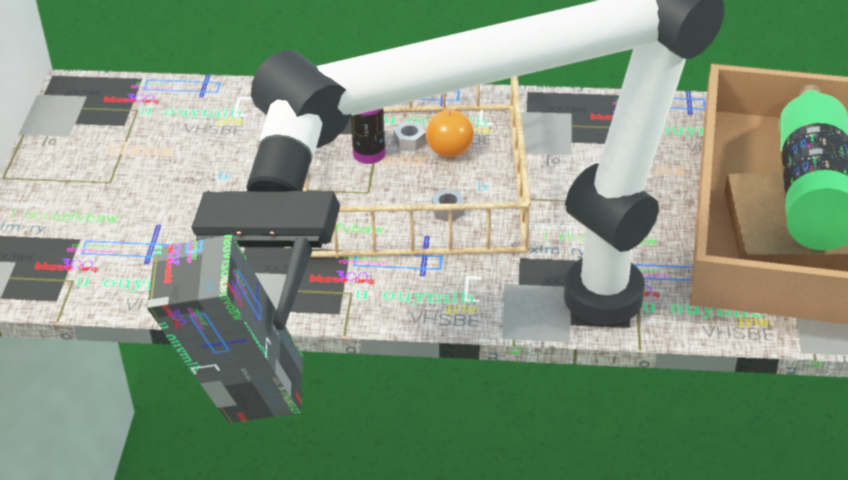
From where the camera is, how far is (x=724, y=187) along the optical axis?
1.860m

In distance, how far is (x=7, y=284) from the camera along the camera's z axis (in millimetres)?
1753

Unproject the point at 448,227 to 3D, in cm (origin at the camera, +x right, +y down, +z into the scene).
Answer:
(3.0, -1.6, 174.8)

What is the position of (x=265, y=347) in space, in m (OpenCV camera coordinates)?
(-0.142, 0.097, 1.264)

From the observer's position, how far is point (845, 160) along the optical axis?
170.3cm

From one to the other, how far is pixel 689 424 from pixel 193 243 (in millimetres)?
1562

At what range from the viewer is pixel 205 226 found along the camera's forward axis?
1357mm

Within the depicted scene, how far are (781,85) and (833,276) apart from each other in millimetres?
395

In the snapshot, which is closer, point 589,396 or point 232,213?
point 232,213

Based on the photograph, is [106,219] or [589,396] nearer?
[106,219]

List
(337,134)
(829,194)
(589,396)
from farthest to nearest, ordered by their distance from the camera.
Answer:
(589,396) > (829,194) > (337,134)

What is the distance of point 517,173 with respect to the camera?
1881mm

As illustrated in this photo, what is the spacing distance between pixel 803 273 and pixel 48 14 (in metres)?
2.517

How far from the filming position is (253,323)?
1.241m

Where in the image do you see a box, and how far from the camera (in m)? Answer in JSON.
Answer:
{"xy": [225, 328], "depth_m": 1.222}

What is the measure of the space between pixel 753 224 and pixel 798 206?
0.339ft

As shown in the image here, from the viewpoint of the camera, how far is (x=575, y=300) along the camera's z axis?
5.492 ft

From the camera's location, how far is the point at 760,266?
5.396ft
